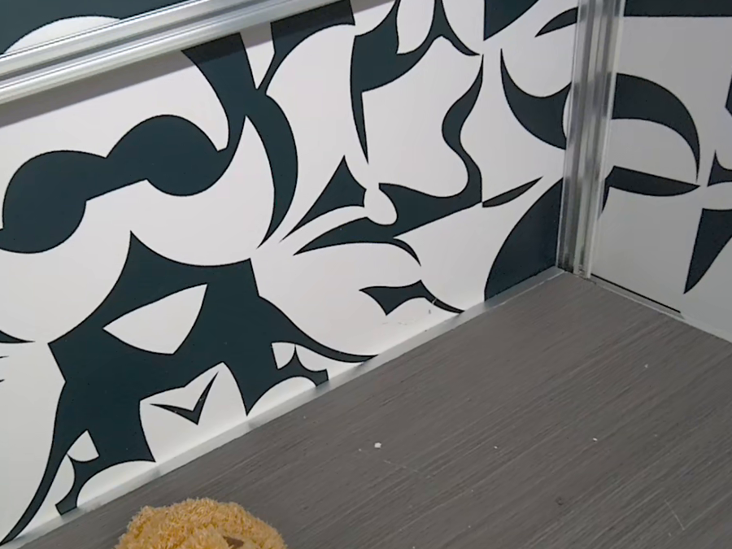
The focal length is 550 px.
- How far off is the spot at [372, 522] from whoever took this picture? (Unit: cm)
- roughly 51.0 centimetres
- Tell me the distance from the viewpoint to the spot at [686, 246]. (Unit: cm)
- roughly 77.2 centimetres
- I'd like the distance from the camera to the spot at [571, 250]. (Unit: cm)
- roughly 87.9 centimetres
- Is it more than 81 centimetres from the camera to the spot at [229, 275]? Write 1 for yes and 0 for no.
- 0
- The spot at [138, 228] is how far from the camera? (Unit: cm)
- roughly 52.4 centimetres
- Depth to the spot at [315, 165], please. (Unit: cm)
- roughly 62.0 centimetres
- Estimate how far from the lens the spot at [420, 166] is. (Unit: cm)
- roughly 70.2 centimetres
